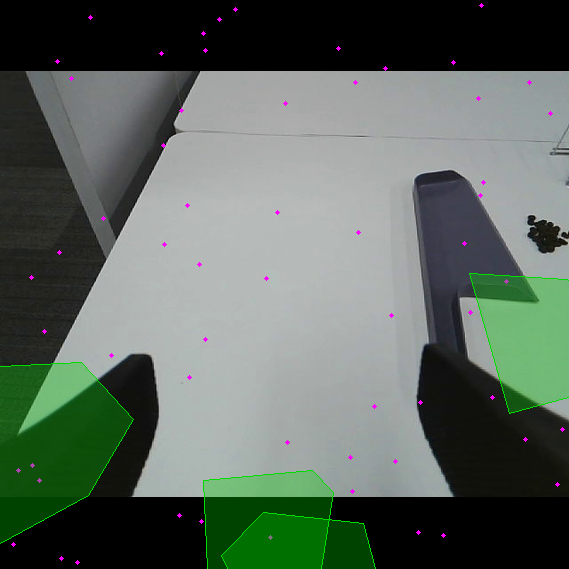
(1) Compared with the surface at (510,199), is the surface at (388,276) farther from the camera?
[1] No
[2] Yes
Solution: 1
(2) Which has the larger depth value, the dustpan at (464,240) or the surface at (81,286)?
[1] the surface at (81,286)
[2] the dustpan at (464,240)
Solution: 1
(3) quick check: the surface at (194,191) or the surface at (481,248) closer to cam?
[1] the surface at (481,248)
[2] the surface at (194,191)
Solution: 1
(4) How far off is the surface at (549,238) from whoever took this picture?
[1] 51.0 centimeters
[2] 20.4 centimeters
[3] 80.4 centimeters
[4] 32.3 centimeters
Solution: 1
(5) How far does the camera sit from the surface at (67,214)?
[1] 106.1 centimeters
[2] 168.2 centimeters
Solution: 2
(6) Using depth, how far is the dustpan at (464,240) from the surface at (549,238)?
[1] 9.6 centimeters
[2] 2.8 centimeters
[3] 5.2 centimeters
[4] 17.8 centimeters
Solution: 1
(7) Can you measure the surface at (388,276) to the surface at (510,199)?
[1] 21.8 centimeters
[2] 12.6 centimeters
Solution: 1
